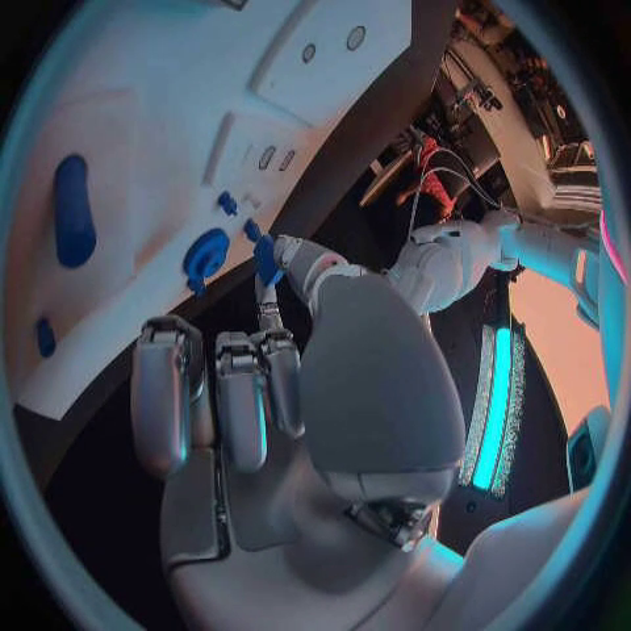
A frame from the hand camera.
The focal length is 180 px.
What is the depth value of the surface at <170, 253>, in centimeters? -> 13.1 cm
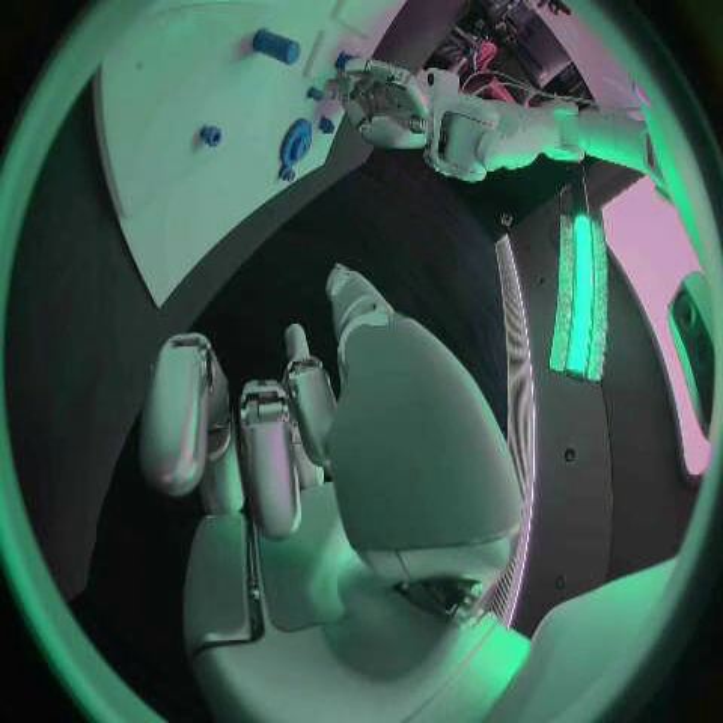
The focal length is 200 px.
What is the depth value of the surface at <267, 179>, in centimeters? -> 23.4 cm
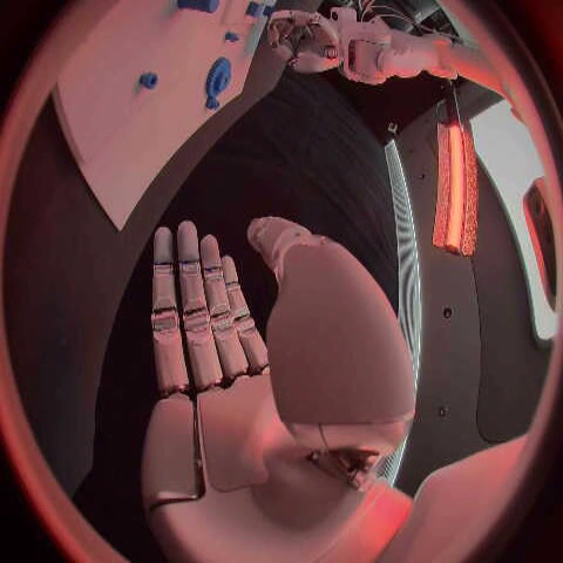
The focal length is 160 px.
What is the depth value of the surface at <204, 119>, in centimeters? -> 23.0 cm
